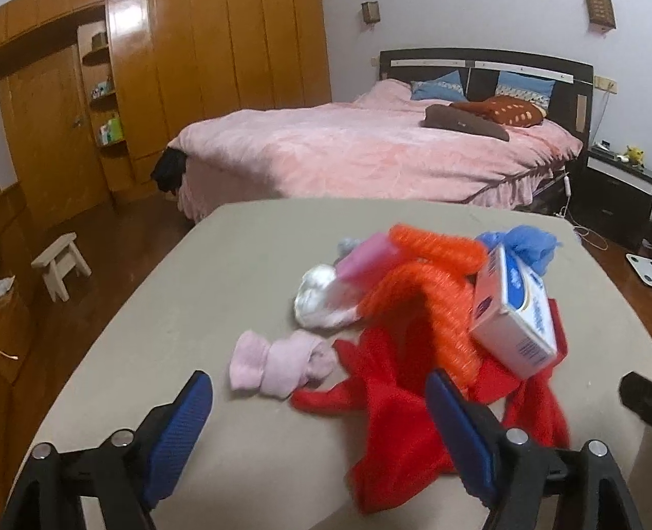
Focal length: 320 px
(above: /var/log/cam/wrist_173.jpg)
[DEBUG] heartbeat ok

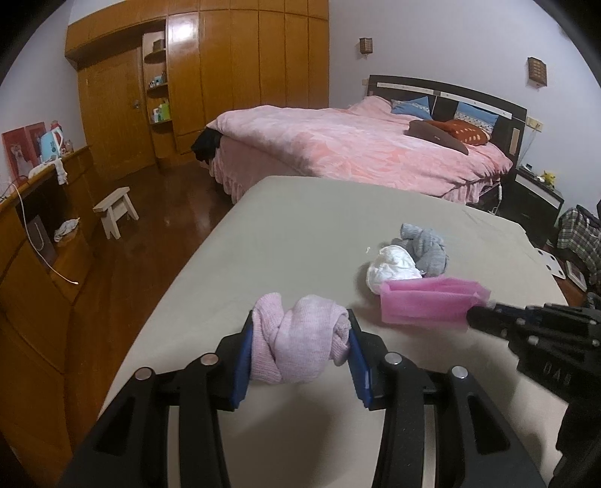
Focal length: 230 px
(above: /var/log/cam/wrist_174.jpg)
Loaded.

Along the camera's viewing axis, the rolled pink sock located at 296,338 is 3.7in out.
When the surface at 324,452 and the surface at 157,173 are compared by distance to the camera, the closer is the surface at 324,452.
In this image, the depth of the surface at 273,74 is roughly 91.1in.
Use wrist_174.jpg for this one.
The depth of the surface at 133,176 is 90.3in.
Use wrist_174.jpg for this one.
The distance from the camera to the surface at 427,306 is 6.1in.
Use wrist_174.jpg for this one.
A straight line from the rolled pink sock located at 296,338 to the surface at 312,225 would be 9.0in long.
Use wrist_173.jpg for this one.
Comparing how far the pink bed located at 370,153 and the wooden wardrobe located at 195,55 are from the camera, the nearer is the pink bed.
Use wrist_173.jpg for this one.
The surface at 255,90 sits 109.6in from the camera.
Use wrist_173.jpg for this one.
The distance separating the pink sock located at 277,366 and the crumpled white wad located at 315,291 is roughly 2.7in.
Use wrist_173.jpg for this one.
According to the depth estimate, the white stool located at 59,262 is 48.3in from the camera.
